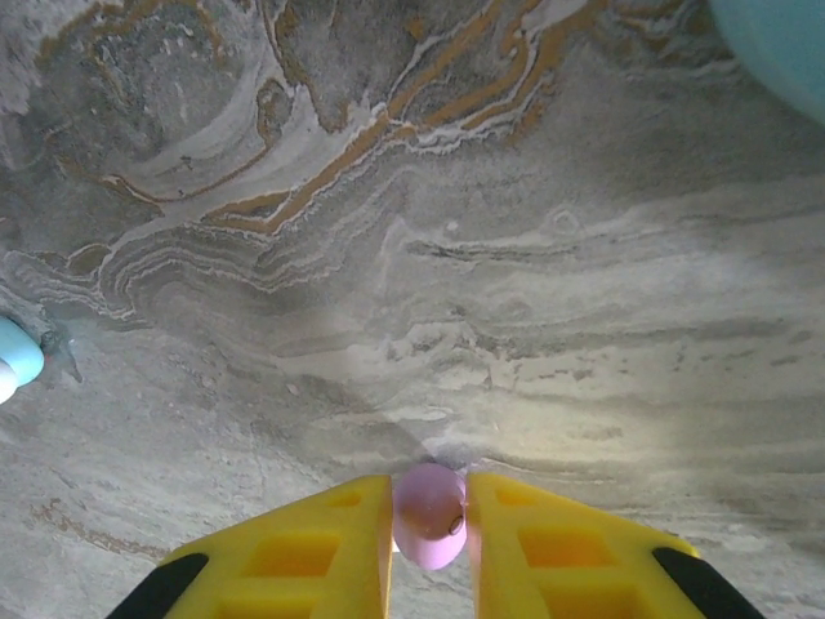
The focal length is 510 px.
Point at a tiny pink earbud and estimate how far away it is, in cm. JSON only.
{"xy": [429, 519], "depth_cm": 9.6}
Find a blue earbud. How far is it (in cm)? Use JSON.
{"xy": [13, 359], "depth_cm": 12.9}
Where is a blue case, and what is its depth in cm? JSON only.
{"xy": [786, 39], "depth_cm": 5.5}
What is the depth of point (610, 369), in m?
0.081
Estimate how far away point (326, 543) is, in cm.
7.0
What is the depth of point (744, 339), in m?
0.072
